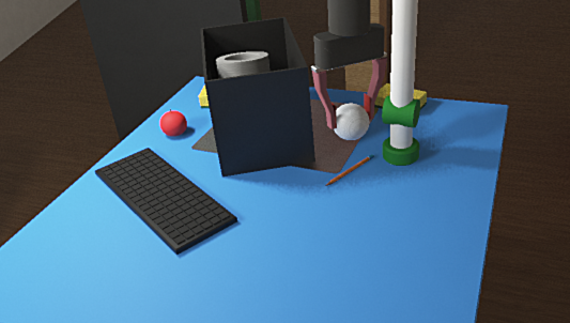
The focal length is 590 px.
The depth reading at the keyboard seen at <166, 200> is 116 cm.
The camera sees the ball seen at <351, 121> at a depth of 87 cm.
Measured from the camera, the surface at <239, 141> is 120 cm away.
